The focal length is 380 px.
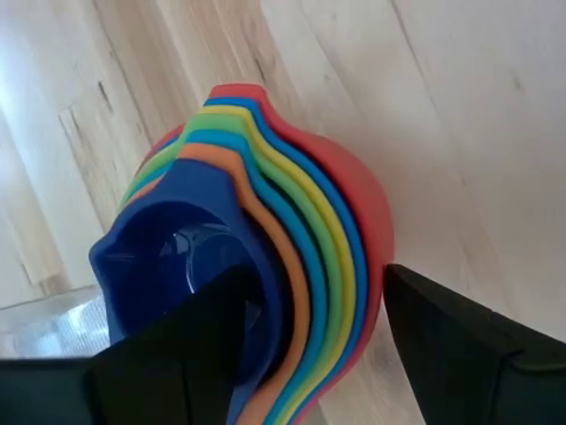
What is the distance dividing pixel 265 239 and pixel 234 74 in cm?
9.1

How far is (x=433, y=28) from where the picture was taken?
0.124m

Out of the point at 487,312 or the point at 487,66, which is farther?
the point at 487,66

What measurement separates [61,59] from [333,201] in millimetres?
180

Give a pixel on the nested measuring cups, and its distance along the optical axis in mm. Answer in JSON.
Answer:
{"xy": [254, 237], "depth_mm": 90}

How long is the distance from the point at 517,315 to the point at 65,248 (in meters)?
0.227

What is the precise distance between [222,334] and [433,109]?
0.325 ft

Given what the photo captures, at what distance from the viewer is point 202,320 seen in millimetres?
74

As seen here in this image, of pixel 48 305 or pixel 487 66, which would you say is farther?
pixel 48 305

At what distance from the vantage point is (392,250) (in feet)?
0.442

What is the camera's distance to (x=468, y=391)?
6.7 centimetres

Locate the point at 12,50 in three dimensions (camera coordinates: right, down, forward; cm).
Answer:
(-15.3, -9.2, 21.3)

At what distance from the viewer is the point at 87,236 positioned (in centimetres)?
21.1

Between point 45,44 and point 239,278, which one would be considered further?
point 45,44

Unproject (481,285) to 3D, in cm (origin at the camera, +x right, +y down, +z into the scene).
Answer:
(6.8, 2.5, 13.0)

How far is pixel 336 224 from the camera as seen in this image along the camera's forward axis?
0.322 feet

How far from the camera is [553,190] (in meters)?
0.117

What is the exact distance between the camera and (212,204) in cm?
9.4
